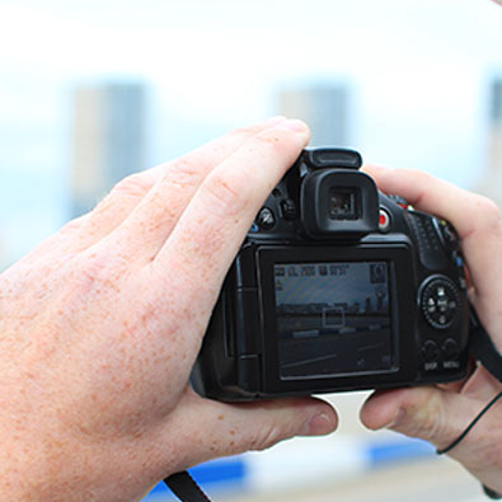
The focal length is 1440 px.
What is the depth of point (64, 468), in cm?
50.0
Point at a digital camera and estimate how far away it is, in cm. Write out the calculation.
Pixel: (337, 291)
Opposite edges: (197, 357), (456, 240)
Size in the image = sqrt((456 - 197)^2 + (357 - 240)^2) = 284 px
True size ≈ 12.0 cm
Depth = focal length * true size / size in the image = 1440 * 12.0 / 284 = 60.8 cm
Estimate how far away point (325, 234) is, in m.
0.602
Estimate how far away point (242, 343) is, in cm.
57.3
